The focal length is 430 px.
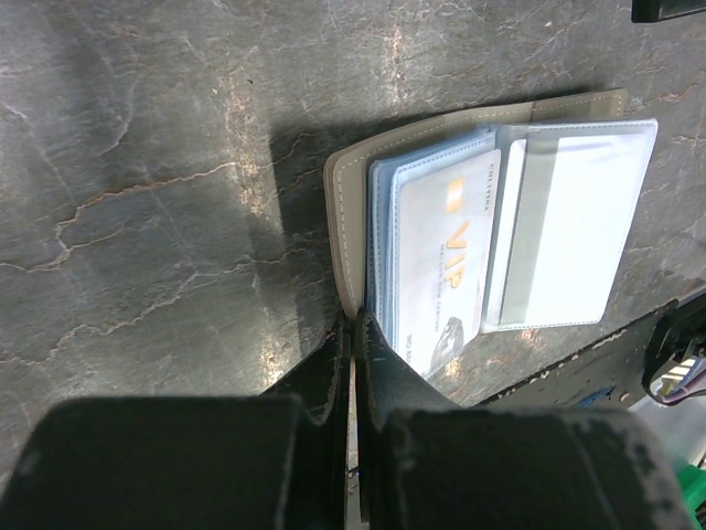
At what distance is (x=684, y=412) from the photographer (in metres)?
0.54

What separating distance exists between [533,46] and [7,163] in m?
0.17

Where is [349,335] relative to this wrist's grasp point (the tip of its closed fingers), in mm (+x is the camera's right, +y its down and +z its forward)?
(-1, 0, -26)

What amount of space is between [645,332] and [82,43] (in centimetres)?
40.8

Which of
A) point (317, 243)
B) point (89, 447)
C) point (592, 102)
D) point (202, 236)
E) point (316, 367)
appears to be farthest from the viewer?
point (592, 102)

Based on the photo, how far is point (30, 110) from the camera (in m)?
0.09

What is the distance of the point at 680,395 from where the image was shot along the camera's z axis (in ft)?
1.43

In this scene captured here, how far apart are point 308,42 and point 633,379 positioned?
408mm

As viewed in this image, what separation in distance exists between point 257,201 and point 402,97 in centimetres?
5.8

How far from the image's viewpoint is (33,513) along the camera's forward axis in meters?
0.03

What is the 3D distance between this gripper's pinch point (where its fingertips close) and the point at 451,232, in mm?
47

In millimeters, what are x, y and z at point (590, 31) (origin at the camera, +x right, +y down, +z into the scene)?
(94, -96, 174)

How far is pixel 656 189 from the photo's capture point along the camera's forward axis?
0.26 meters

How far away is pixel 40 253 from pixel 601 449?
12.4 cm

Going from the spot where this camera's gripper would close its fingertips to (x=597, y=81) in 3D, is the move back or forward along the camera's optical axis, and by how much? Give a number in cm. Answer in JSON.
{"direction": "forward", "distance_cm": 4.1}

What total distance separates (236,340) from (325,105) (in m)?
0.08

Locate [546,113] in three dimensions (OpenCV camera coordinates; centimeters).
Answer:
(7.4, -6.1, 17.0)

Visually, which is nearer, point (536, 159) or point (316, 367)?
point (316, 367)

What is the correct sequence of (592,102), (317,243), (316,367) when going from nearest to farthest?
(316,367)
(317,243)
(592,102)

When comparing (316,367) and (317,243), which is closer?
(316,367)

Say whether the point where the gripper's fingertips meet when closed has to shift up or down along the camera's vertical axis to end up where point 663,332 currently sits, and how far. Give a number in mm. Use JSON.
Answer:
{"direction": "down", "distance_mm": 36}

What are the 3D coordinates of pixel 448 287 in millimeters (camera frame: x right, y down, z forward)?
(33, 8, 163)

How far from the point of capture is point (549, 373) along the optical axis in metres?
0.29

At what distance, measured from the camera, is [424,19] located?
0.13m

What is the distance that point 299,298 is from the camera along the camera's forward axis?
0.15 meters

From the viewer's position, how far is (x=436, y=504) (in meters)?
0.03

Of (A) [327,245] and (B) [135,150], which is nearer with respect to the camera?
(B) [135,150]
